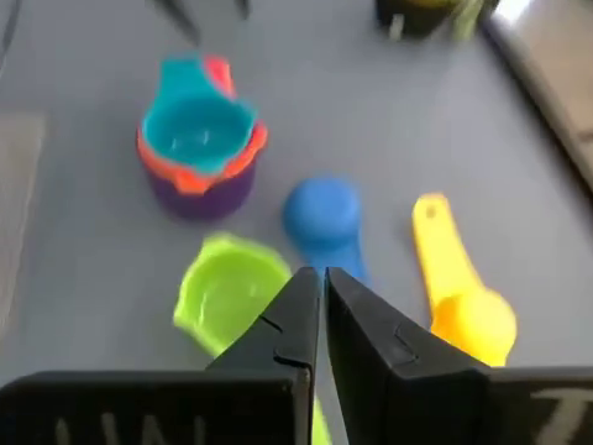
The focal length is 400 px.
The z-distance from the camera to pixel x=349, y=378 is 0.082 m.
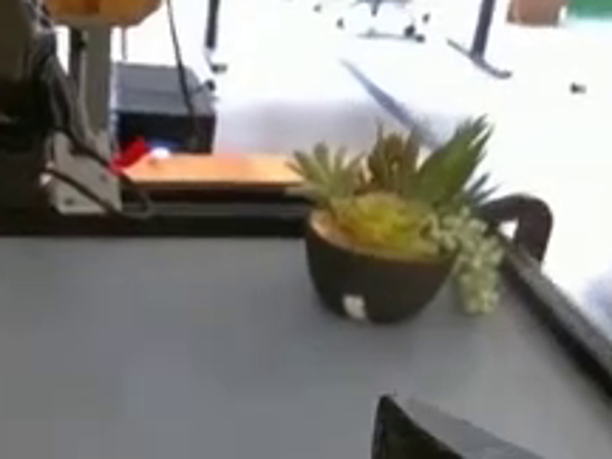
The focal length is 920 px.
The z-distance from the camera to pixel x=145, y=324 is 0.612 m.
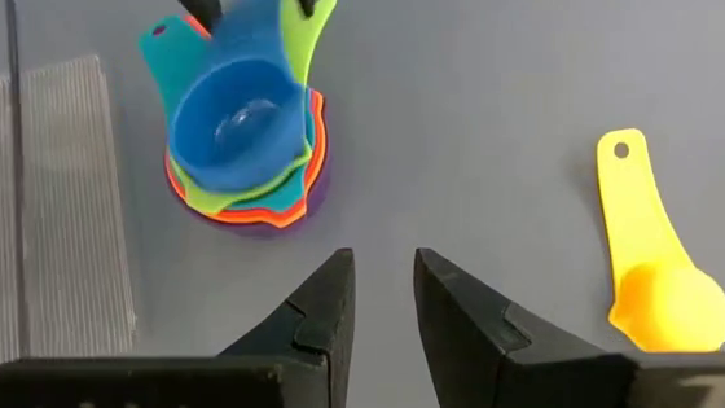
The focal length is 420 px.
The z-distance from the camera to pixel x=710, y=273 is 0.238 m.
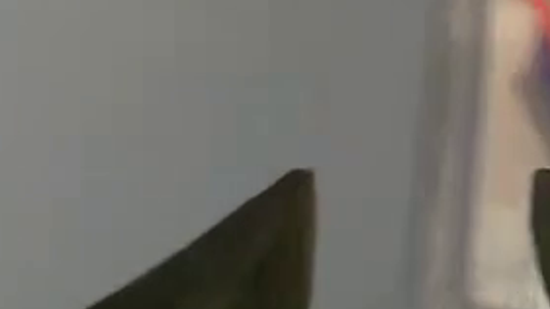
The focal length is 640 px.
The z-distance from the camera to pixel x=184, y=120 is 0.347 m.
